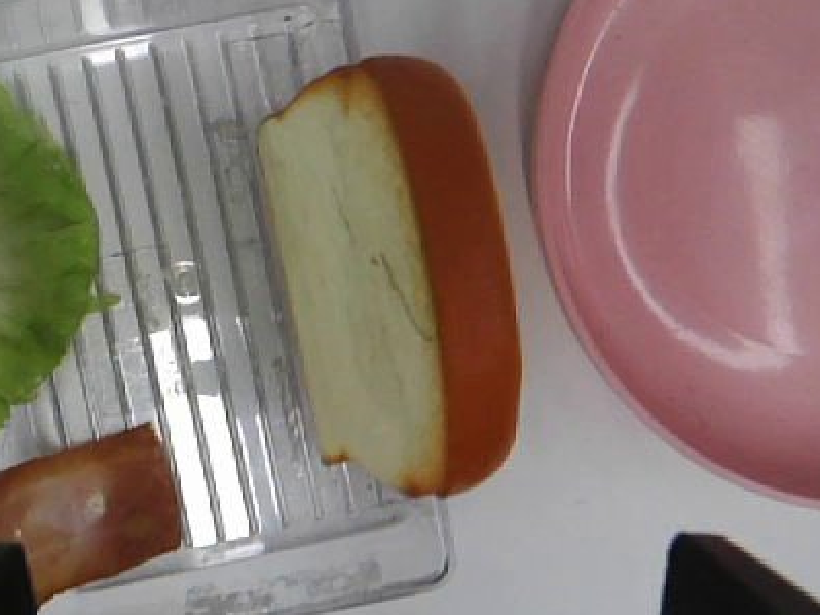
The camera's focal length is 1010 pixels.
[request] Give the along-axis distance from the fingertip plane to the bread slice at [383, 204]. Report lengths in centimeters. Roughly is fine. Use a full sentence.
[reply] Along where the gripper points, the separation between its tips and the bread slice at [383, 204] is 11 centimeters.
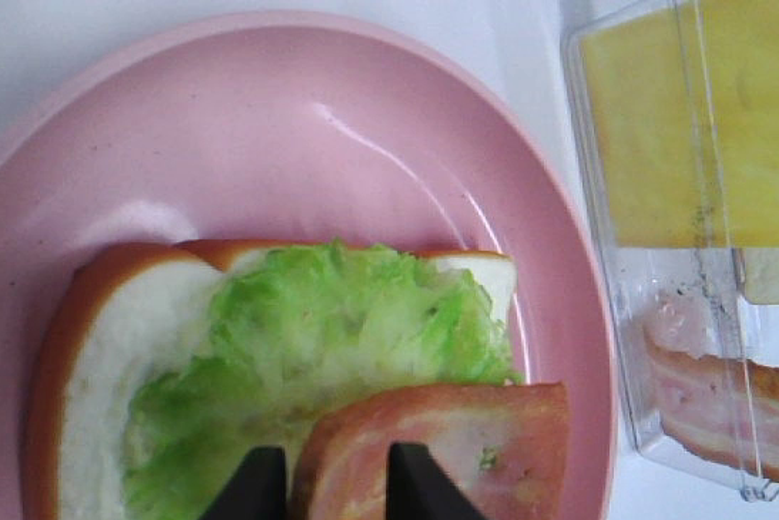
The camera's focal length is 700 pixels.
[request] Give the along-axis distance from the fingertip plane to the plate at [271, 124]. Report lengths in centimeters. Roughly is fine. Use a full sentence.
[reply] Along where the gripper points, the separation between its tips and the plate at [271, 124] is 8 centimeters.
